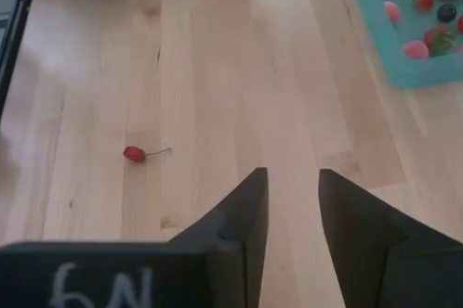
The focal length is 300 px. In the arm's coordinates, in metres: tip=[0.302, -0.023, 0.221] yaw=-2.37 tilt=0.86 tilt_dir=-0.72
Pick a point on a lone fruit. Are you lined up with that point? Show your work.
Lone fruit: at (134, 155)
Where the gripper would land if lowered vertically: (292, 263)
Offset right in the image ≈ -0.183 m
Offset up in the image ≈ 0.119 m
Image right, in the arm's axes = (cos(yaw), sin(yaw)) = (cos(-2.37), sin(-2.37)) = (-0.717, -0.697)
Image up, in the arm's axes = (-sin(yaw), cos(yaw)) = (0.697, -0.717)
Move = offset right · image right + offset up · image up = -0.183 · (-0.717, -0.697) + 0.119 · (0.697, -0.717) = (0.214, 0.042) m
Target = tip + move = (0.302, -0.023) + (0.214, 0.042) = (0.516, 0.019) m
Distance to move = √(0.214² + 0.042²) = 0.218 m
Lined up (within 0.02 m)? 0.218 ≥ 0.02, so no
